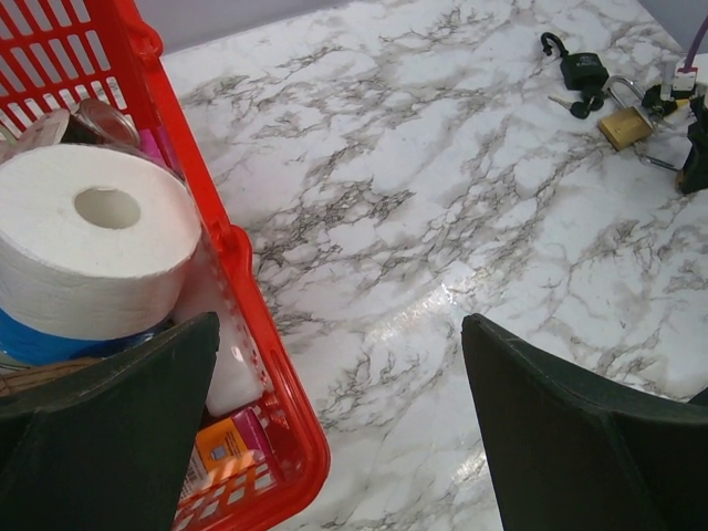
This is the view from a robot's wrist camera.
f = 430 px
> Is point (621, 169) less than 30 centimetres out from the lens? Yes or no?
no
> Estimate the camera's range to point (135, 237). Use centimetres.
24.9 centimetres
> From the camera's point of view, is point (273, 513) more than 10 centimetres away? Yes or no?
yes
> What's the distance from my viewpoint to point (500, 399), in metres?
0.113 metres
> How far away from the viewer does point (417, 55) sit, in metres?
0.634 metres
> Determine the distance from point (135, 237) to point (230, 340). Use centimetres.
13.4 centimetres
